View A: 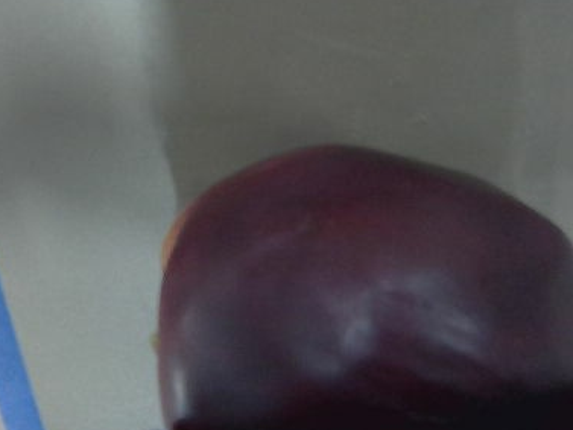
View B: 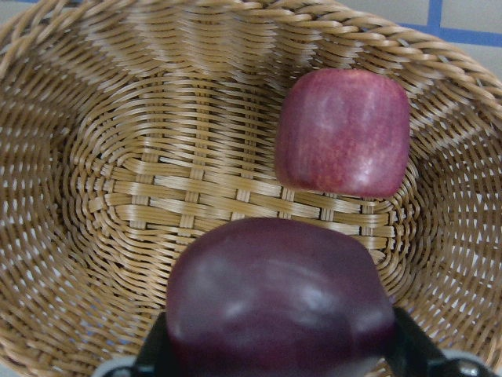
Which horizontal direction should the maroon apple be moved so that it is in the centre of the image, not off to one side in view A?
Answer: left
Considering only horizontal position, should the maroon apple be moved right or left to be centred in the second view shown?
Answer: left
